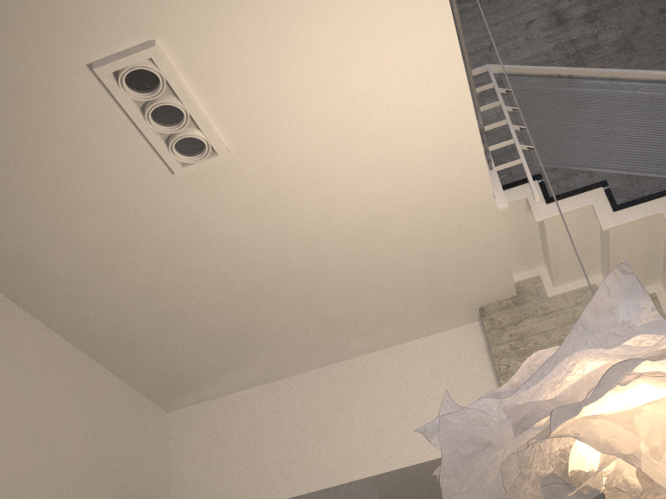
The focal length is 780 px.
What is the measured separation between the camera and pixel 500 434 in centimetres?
175

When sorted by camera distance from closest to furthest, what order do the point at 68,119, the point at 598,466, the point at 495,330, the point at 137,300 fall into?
1. the point at 598,466
2. the point at 68,119
3. the point at 137,300
4. the point at 495,330

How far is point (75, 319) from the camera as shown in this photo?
4.26m

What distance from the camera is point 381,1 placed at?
293 centimetres

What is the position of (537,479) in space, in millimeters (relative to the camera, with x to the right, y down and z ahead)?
(550, 617, 2027)

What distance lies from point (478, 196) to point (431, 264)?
578 mm

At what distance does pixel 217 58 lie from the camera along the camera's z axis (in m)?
3.03

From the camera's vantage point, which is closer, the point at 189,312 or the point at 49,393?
the point at 49,393

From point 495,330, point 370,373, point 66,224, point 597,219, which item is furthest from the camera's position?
point 370,373

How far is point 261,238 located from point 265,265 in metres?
0.24

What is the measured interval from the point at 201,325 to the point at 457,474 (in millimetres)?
2886

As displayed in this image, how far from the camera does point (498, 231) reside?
4189 mm

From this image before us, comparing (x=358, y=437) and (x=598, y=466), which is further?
(x=358, y=437)

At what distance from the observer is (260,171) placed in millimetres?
3550

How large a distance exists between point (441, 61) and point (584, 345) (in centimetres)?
184

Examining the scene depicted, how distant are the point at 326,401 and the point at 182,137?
7.58 ft

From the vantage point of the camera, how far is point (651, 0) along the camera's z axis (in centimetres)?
570

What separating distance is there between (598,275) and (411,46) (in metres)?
2.21

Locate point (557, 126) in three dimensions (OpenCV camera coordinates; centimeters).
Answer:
(121, -66, 424)

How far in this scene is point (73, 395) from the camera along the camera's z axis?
4285mm

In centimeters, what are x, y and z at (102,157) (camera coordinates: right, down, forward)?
(-96, -38, 334)

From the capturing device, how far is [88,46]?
290 centimetres

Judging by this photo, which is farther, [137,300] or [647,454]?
[137,300]
